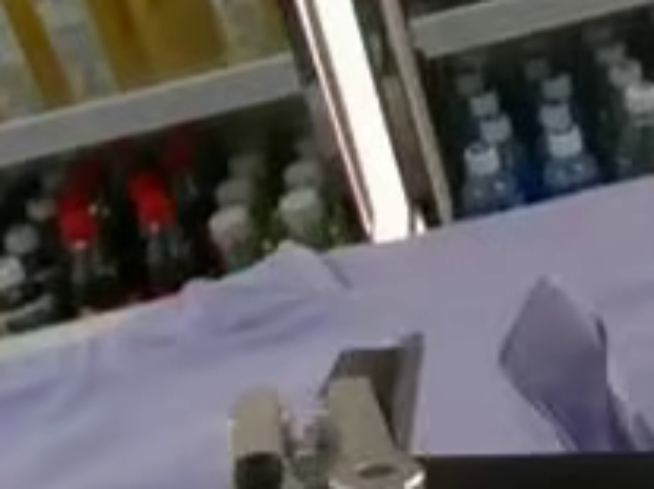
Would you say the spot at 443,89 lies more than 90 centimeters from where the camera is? yep
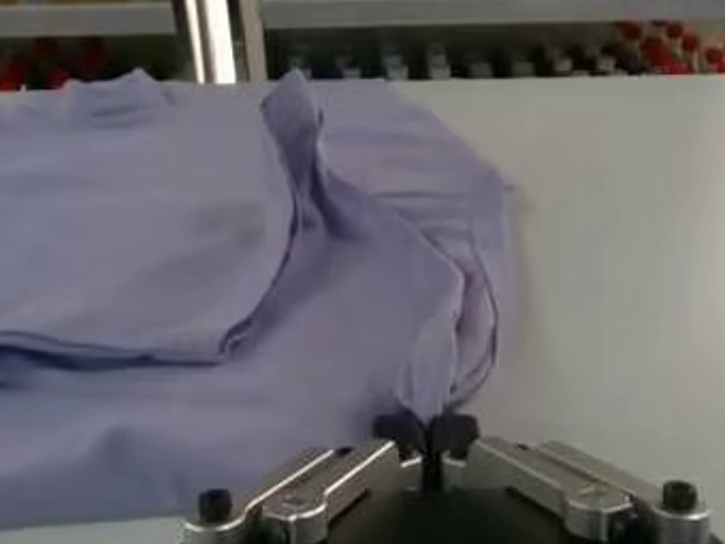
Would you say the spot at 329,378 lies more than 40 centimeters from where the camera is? nope
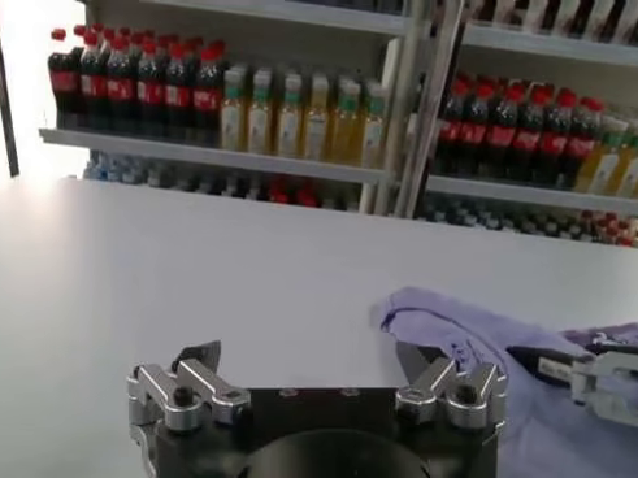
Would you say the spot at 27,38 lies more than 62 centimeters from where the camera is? yep
